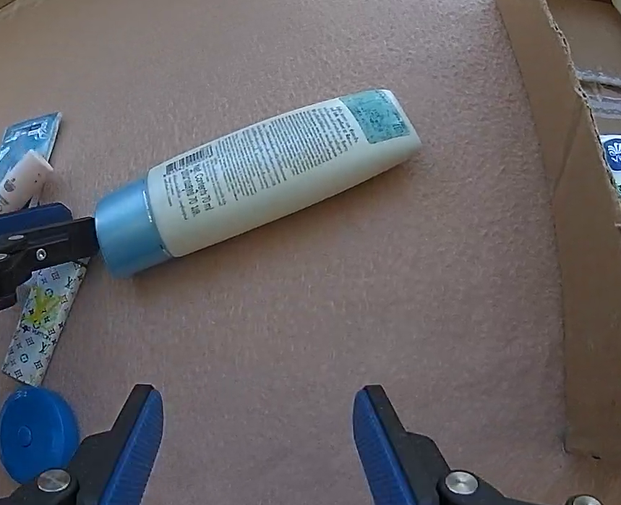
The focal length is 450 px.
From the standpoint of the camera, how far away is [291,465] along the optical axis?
15.2 centimetres

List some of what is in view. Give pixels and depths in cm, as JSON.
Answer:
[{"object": "lighter", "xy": [45, 321], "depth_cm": 18.6}, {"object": "cardboard box", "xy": [544, 68], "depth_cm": 15.0}, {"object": "blue round lid", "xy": [37, 433], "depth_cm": 16.2}]

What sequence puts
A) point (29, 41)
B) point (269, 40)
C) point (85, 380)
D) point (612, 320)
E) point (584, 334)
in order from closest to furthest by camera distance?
point (612, 320)
point (584, 334)
point (85, 380)
point (269, 40)
point (29, 41)

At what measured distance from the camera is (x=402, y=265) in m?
0.17

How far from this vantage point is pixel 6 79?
1.009 feet

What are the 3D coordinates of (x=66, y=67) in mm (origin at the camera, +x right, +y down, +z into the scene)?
(-181, -145, 283)

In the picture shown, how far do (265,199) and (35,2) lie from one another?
424mm

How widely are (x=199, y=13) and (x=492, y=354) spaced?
0.27 meters

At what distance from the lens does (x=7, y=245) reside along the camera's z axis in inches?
5.66

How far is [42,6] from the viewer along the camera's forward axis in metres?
0.35

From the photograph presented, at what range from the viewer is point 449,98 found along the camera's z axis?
19.9 cm

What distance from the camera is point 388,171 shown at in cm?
19.1

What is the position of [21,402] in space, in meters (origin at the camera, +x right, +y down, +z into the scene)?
(-0.135, 0.070, 0.169)

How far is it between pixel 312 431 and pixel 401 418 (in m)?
0.03

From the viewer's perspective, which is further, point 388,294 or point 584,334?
point 388,294

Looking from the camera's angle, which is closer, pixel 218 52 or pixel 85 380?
pixel 85 380

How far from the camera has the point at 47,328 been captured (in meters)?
0.19

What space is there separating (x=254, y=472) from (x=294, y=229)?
3.94 inches
